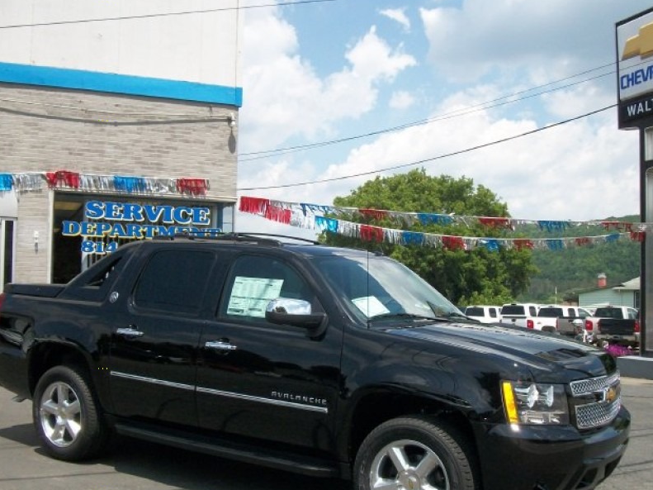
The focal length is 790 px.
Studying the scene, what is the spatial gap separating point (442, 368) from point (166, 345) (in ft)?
7.35

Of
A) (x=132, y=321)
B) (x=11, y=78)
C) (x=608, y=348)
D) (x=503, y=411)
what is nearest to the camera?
(x=503, y=411)

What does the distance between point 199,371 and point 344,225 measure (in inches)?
330

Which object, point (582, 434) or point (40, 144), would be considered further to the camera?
point (40, 144)

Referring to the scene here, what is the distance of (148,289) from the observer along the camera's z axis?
6.38 m

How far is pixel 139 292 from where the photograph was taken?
21.0ft

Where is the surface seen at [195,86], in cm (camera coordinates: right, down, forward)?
(-236, -284, 1435)

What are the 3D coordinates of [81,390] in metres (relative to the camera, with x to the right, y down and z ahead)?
(-2.00, 1.19, 6.47)

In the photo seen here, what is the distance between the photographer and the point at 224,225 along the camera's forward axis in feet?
47.6

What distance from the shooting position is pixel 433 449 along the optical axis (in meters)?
4.64

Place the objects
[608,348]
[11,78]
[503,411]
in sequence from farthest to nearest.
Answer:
[608,348], [11,78], [503,411]

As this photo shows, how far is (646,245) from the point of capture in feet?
53.1

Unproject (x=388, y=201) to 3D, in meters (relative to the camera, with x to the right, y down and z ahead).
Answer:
(4.24, -2.99, 53.83)

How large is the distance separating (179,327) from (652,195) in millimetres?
13354

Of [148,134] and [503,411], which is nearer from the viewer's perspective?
[503,411]

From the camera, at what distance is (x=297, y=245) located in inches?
240

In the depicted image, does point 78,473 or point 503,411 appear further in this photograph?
point 78,473

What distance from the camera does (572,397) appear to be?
4.68 meters

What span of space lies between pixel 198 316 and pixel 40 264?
8191 mm

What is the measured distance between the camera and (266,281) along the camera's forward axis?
580 cm

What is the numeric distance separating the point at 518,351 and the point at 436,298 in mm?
1542

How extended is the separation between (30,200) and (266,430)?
30.3 ft

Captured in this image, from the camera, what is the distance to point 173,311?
608 centimetres
